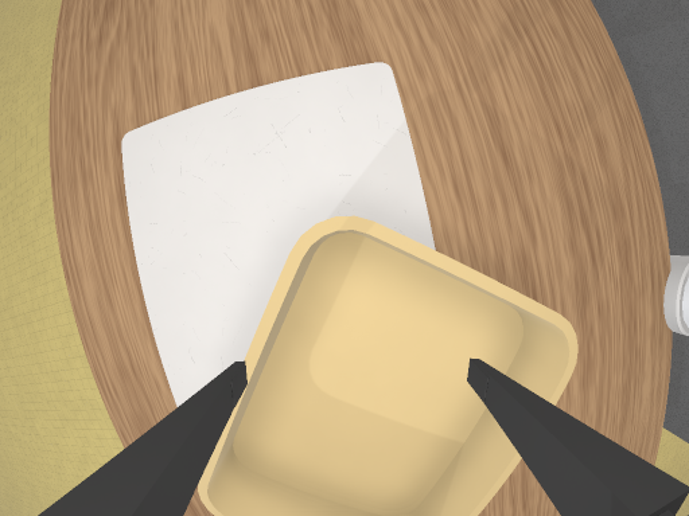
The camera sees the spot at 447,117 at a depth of 25 cm.
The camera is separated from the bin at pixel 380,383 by 26 cm.
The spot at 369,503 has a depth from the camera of 27 cm.
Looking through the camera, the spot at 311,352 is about 26 cm away.
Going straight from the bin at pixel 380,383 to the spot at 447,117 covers 22 cm.
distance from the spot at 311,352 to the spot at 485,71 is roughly 28 cm
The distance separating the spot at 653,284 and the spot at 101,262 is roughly 55 cm.
